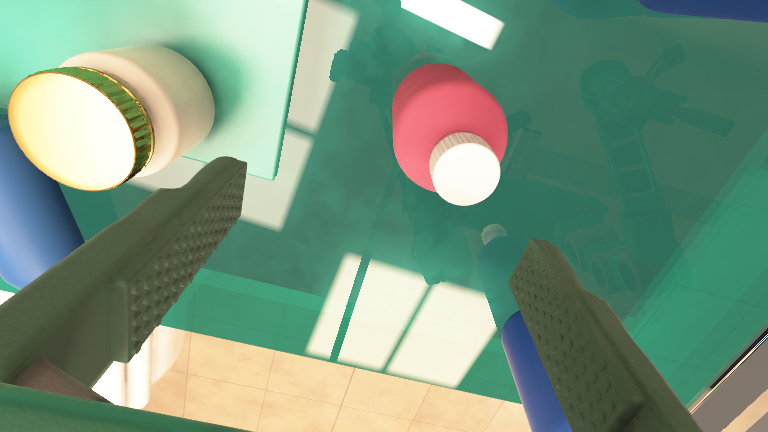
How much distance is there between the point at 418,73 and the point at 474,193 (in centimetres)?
11.0

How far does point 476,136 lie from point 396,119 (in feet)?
0.171

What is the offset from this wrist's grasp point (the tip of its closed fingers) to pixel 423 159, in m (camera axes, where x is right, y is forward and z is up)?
(0.018, 0.043, 0.031)

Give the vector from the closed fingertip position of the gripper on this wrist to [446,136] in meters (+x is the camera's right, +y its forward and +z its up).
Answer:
(0.026, 0.027, 0.039)

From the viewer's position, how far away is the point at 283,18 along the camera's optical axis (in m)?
0.248

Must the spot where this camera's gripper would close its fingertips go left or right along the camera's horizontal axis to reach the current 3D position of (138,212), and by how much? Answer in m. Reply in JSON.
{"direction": "left", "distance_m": 0.059}

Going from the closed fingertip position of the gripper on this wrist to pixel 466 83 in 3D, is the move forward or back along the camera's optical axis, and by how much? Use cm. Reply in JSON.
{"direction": "forward", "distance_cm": 4.7}

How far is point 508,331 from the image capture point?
352 mm

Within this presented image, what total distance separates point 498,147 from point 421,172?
0.039 meters

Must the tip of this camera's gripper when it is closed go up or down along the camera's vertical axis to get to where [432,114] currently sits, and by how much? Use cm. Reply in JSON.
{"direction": "up", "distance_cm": 5.2}

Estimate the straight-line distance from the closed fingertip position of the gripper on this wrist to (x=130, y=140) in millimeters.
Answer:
139

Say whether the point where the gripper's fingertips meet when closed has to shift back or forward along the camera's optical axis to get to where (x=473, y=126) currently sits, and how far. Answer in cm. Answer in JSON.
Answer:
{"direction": "forward", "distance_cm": 3.4}

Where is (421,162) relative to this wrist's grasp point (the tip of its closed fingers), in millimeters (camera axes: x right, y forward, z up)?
(17, 45, 30)

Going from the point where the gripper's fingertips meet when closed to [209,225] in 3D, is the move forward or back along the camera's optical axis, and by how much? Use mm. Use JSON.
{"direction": "back", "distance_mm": 36}

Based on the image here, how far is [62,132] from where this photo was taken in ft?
0.628

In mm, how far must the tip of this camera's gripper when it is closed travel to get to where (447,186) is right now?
35

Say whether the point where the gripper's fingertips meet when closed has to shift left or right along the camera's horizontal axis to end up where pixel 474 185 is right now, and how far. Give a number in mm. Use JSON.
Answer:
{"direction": "right", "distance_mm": 36}

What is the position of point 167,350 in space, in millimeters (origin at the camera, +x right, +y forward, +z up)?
(-510, 933, -317)

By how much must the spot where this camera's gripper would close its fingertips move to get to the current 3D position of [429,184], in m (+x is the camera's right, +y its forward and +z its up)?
(0.022, 0.059, 0.020)

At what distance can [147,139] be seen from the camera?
0.204 metres
